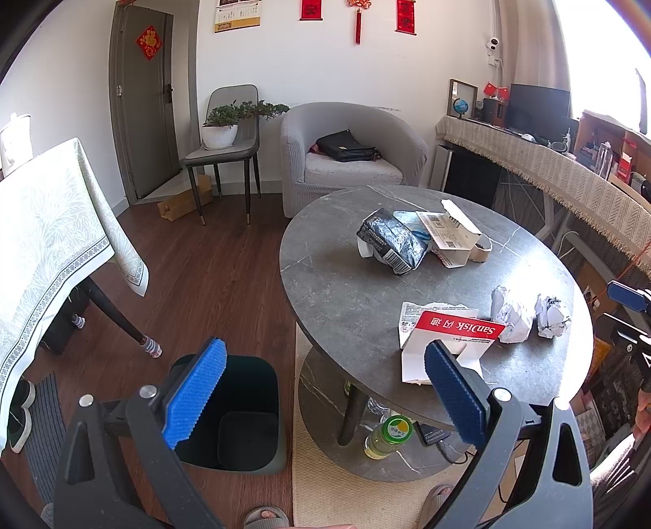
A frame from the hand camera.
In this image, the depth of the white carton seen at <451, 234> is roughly 28.0cm.
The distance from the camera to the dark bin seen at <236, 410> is 57.3cm.
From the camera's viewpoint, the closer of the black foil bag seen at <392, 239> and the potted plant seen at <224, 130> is the black foil bag.
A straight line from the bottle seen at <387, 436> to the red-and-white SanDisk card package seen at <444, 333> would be 26.1cm long.
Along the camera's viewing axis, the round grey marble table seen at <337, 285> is 24.9cm out.
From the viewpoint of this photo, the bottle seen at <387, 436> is 31.7cm away.
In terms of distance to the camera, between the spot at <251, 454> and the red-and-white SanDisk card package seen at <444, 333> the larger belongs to the spot at <251, 454>.
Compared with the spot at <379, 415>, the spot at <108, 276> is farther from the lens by 51.6cm.
